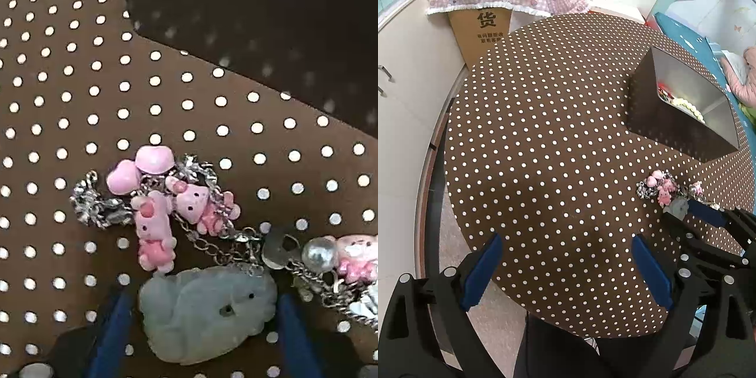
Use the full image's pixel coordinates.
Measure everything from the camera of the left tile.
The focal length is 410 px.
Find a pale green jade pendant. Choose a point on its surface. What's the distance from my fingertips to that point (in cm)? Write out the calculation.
Where the fingertips would meet: pixel (205, 309), depth ≈ 12.9 cm
Pale green jade pendant: pixel (207, 310), depth ≈ 11.5 cm
Ahead = object depth − fingertip depth = 11.5 − 12.9 = -1.4 cm
Right of the fingertips ≈ 0.0 cm
Down from the fingertips ≈ -0.4 cm
Distance = √(ahead² + right² + down²) = √((-1.4)² + 0.0² + (-0.4)²) = 1.5 cm
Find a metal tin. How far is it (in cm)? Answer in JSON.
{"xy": [303, 28], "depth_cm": 10.0}
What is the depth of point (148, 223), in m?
0.124
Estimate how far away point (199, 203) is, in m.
0.125
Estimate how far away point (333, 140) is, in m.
0.135
